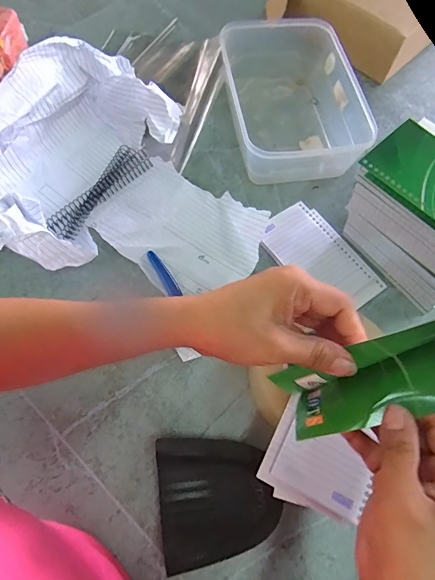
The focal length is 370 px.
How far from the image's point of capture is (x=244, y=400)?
14.68 inches

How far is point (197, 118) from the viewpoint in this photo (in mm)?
516

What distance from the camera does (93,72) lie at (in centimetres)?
44.2

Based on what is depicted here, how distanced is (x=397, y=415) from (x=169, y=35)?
0.65 metres

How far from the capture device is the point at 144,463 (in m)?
0.35

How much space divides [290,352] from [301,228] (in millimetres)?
260

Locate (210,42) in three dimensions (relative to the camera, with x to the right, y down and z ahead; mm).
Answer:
(-11, -382, 578)

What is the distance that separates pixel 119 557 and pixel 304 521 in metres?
0.16

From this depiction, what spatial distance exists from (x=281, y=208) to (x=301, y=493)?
0.31 m

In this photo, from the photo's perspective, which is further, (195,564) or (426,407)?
(195,564)

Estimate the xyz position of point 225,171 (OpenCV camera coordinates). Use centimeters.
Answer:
(1.1, -15.6, 49.3)

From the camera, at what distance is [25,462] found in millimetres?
343

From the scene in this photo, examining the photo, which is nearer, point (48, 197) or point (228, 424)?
point (228, 424)

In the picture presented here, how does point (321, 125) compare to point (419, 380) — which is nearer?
point (419, 380)

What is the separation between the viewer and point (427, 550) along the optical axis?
0.610 feet

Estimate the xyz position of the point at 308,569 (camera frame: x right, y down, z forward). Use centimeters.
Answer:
(7.8, 23.9, 31.9)

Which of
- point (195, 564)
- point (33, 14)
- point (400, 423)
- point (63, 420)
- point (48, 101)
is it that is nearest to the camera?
point (400, 423)

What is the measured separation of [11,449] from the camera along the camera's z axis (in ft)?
1.14

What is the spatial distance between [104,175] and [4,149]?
0.355 ft

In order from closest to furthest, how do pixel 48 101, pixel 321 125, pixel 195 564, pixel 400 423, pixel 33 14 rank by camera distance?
pixel 400 423 < pixel 195 564 < pixel 48 101 < pixel 321 125 < pixel 33 14

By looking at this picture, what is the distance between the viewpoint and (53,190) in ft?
1.50

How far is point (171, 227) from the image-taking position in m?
0.44

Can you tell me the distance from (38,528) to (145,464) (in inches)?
4.87
